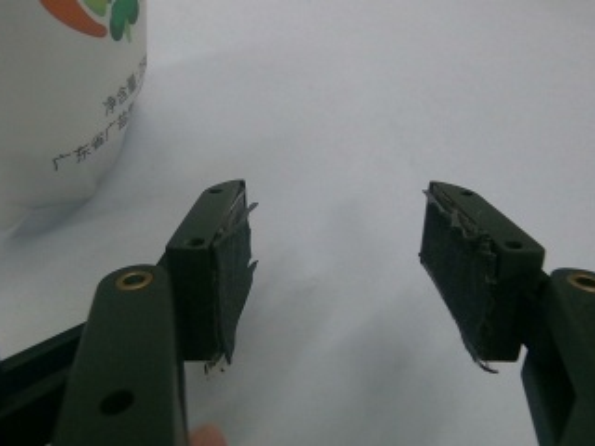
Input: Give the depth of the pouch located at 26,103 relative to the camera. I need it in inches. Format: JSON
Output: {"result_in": 3.7}
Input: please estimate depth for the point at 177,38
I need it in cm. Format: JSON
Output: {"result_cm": 18.5}
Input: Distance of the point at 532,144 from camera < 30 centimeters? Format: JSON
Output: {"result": true}
